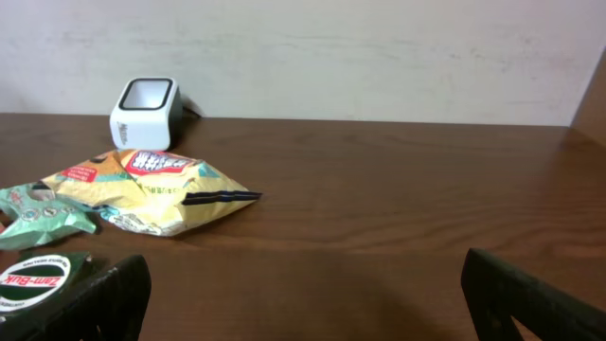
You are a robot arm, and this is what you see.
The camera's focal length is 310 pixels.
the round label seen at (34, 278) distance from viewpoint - 25.7 centimetres.
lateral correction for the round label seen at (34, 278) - Left.
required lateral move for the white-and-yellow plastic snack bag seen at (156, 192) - Left.
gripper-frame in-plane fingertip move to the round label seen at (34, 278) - 22.5 centimetres left, 11.9 centimetres down.
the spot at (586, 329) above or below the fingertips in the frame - Below.
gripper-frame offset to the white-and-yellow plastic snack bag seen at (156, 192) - 15.5 centimetres left, 8.7 centimetres down, 21.4 centimetres forward.
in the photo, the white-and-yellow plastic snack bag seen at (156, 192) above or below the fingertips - Above.
